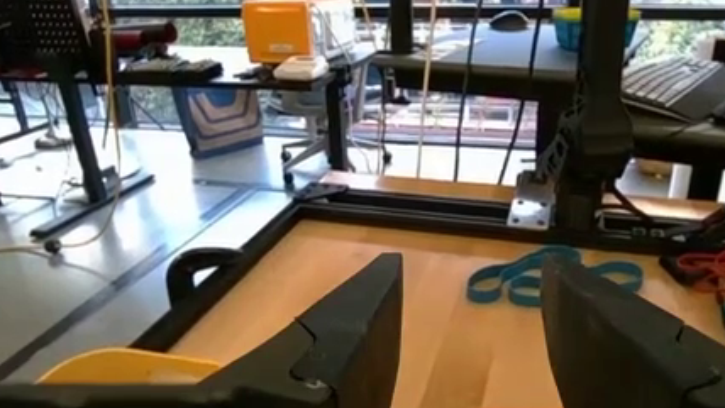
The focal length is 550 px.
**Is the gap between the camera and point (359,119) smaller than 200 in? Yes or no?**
Yes

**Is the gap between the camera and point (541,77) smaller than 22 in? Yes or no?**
No

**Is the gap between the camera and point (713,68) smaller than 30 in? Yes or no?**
No

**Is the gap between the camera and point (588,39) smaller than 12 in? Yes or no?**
No

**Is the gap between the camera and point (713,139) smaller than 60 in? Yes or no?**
Yes

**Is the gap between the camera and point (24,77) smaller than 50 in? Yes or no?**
No

